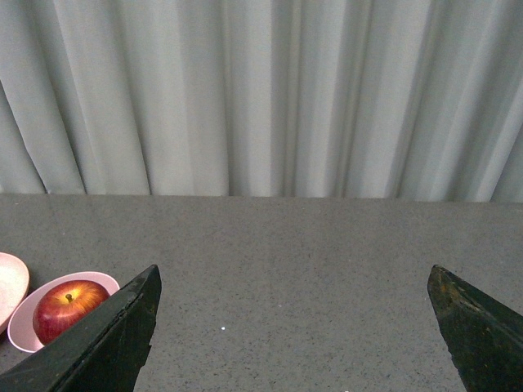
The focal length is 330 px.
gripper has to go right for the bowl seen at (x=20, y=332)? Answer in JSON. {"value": false}
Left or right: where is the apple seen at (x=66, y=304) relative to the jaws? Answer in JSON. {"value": "left"}
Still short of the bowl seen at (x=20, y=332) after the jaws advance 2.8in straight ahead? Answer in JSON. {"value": true}
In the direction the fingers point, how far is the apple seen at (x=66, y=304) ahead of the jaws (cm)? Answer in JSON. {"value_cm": 16.9}
